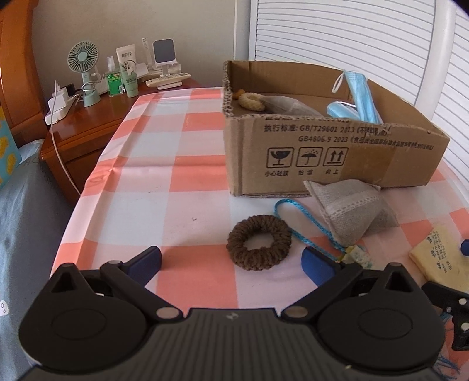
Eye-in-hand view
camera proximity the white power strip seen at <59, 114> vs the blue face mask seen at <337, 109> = the blue face mask
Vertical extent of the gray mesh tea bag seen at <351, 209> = 27 millimetres
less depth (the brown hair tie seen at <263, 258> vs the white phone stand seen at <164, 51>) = the brown hair tie
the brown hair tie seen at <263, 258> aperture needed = 47 millimetres
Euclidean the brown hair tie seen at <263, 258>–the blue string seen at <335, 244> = 59 millimetres
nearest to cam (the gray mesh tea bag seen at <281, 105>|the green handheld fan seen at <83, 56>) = the gray mesh tea bag
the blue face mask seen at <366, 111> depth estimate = 214 millimetres
